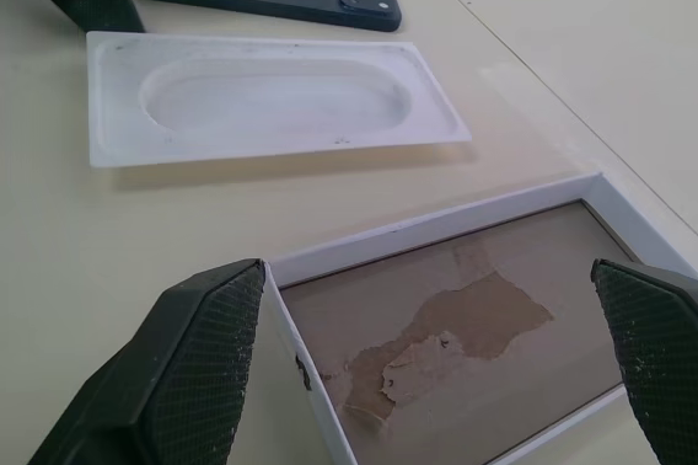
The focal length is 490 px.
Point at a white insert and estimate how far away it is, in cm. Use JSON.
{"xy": [173, 97], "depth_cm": 24.1}
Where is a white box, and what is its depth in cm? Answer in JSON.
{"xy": [364, 247], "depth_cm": 20.3}
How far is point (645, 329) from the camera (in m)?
0.081
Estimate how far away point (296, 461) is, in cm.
15.0
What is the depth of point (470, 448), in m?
0.167
